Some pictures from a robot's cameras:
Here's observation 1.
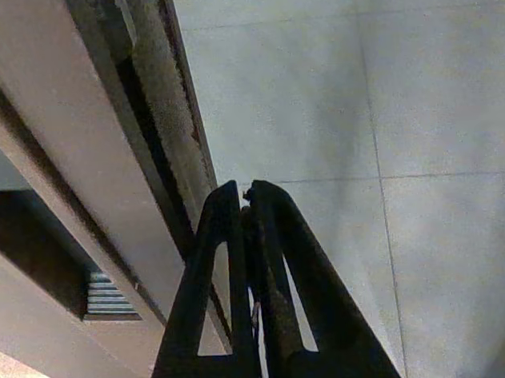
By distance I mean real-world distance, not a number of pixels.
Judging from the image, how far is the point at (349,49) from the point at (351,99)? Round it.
around 0.2 meters
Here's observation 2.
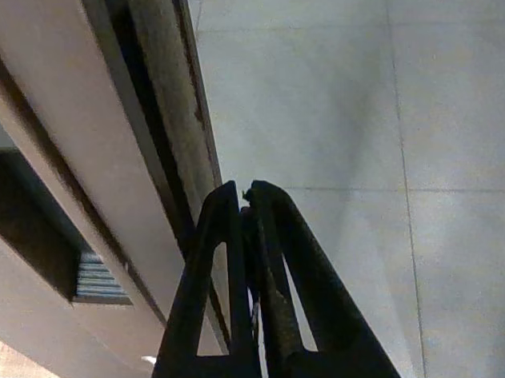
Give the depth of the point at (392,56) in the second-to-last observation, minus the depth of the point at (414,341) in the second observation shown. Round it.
0.4 meters
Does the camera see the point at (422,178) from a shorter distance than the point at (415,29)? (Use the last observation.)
yes
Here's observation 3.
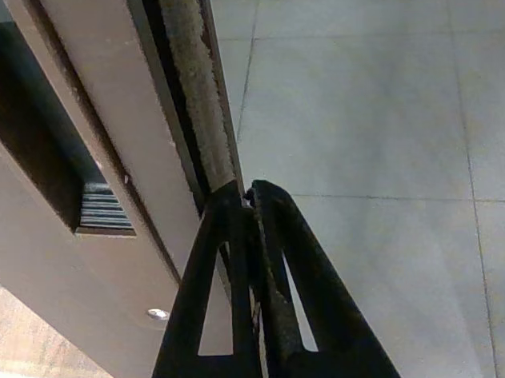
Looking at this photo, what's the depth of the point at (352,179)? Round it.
around 1.3 meters
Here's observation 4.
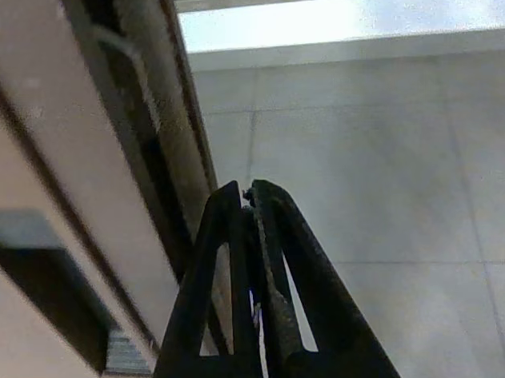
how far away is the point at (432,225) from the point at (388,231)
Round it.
around 0.1 meters
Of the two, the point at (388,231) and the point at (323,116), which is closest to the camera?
the point at (388,231)
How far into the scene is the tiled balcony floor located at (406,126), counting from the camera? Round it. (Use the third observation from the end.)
around 1.4 meters
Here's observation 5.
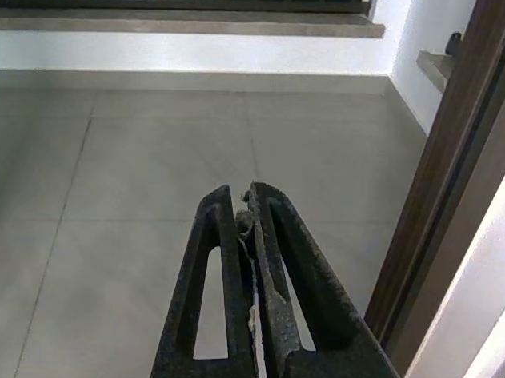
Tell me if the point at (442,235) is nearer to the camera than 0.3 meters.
no
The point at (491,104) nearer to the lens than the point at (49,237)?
yes
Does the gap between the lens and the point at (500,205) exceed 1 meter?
no
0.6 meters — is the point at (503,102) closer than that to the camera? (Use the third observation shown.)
no
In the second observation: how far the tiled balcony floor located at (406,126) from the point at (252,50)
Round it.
around 0.5 meters
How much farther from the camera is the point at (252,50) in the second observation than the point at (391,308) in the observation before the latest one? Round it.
0.3 meters
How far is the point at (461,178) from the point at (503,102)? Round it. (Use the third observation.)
around 0.3 meters
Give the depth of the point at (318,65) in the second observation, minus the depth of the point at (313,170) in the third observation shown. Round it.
0.2 meters
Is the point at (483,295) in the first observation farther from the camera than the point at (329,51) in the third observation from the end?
no
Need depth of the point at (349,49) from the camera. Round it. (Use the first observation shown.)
around 1.6 meters
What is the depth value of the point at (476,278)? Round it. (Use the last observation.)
around 0.6 meters
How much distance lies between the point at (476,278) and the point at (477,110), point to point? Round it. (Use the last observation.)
around 0.2 meters
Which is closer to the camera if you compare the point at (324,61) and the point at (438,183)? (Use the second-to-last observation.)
the point at (438,183)
